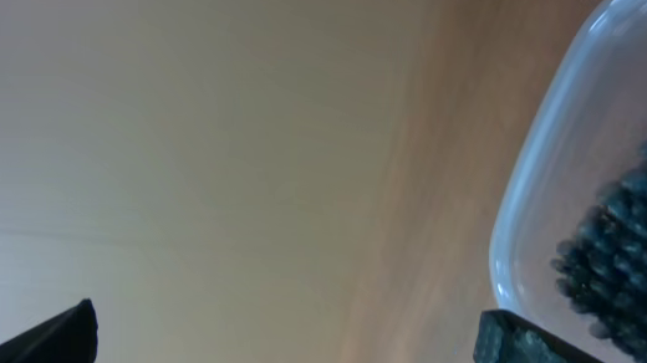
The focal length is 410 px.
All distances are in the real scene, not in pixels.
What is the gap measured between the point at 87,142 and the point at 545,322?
459 mm

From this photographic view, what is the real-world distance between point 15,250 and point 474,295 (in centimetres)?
53.8

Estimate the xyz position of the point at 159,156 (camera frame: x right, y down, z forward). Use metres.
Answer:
(-0.194, -0.030, 0.463)

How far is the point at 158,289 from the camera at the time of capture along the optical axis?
553mm

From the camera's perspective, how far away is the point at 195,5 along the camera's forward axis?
0.397 m

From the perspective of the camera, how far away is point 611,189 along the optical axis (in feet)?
0.642

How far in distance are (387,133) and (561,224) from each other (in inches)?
12.36

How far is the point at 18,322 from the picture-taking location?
53.6cm

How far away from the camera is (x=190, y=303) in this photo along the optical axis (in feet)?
1.888

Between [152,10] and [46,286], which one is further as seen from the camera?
[46,286]

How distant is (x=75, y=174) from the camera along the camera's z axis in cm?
45.3

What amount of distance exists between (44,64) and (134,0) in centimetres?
11.8

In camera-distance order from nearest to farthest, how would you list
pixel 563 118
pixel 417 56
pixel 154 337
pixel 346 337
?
pixel 563 118 → pixel 417 56 → pixel 154 337 → pixel 346 337

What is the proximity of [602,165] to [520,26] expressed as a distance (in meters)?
0.166

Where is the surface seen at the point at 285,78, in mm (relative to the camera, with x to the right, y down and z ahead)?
(-43, -115, 450)

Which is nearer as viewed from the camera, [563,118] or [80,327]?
[80,327]

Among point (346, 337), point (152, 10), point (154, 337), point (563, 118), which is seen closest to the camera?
point (563, 118)

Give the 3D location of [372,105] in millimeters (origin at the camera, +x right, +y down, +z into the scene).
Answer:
(57, -91, 484)

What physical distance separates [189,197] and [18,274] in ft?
0.845

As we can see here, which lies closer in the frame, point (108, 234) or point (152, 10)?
point (152, 10)

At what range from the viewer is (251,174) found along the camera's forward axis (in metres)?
0.497

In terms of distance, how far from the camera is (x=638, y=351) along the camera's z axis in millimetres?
172

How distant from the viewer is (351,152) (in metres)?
0.509
